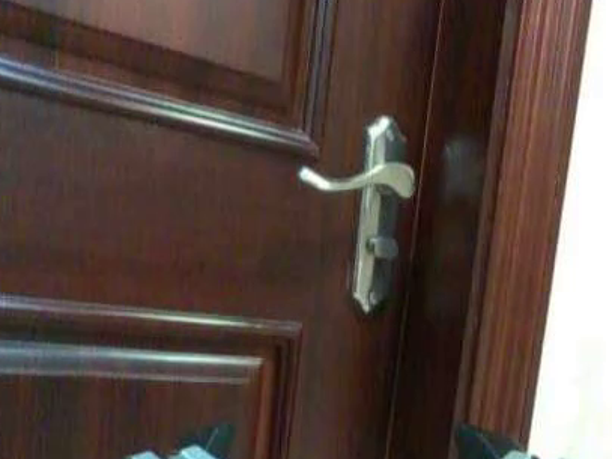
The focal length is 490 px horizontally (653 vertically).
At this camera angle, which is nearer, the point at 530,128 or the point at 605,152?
the point at 530,128

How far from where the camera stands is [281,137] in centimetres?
46.7

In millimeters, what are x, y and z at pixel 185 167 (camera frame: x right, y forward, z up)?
(-106, 438, 41)

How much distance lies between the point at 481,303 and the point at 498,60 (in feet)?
0.537

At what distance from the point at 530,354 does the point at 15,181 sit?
44.7 cm

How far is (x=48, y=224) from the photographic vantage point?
0.403m

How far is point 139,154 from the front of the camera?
425 mm

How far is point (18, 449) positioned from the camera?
404 millimetres

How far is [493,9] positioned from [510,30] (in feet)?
0.089

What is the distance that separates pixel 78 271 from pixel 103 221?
37 millimetres

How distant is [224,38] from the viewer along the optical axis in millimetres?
448

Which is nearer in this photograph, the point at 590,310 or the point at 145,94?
the point at 145,94

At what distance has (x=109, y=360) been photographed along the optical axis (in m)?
0.425

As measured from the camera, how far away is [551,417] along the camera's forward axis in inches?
18.80

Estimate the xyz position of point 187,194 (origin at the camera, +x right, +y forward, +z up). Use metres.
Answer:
(-0.105, 0.439, 0.023)

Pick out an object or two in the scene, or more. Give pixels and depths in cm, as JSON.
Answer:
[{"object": "dark wooden door", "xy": [59, 253], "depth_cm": 40.7}]

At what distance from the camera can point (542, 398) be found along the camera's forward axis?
1.549 feet
